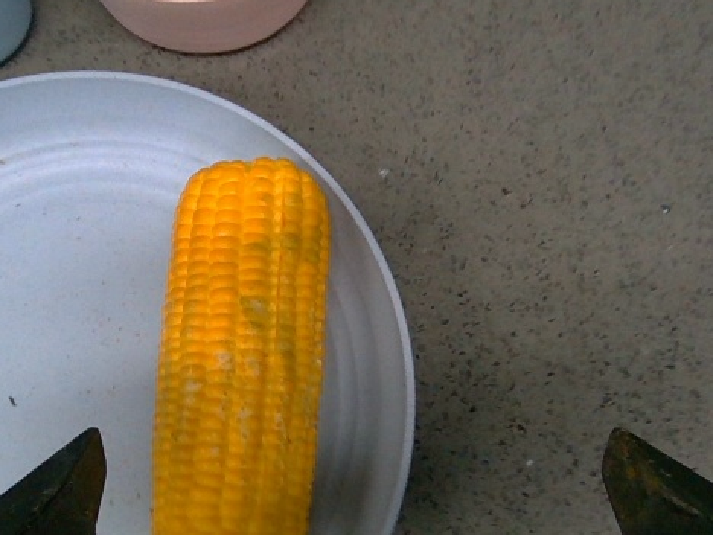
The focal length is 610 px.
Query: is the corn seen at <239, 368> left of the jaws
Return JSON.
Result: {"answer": true}
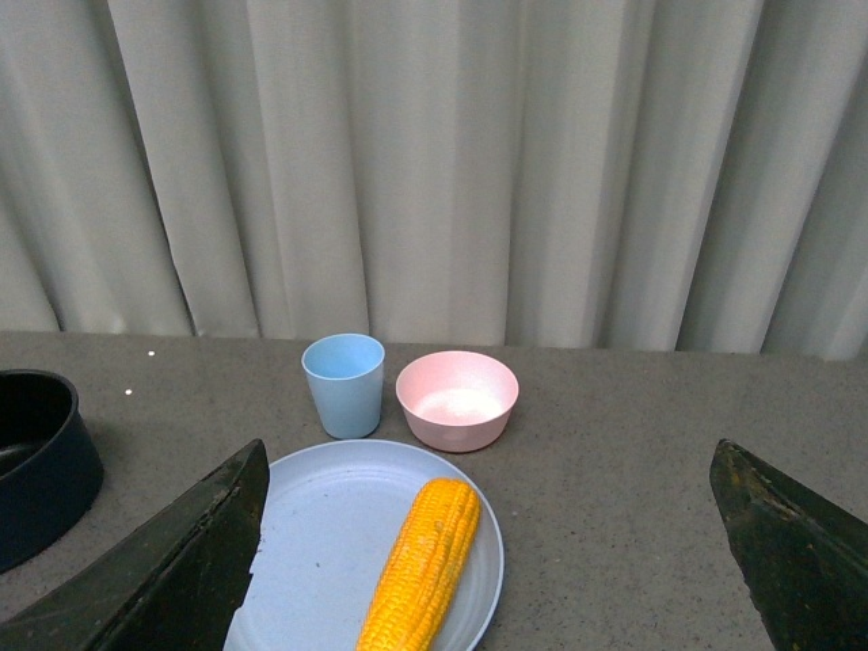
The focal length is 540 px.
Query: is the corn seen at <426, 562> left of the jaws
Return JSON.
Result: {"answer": true}
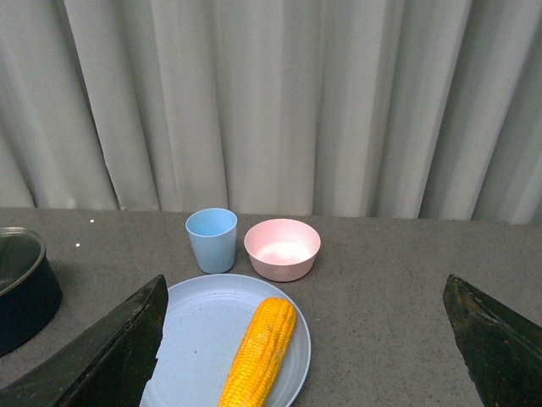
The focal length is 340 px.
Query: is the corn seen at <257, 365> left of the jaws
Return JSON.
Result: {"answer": true}
